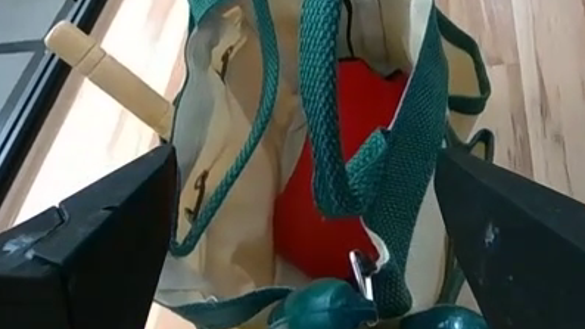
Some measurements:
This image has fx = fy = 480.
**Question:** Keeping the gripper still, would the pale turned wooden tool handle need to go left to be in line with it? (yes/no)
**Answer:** no

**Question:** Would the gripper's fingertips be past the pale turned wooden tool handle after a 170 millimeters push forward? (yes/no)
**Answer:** yes

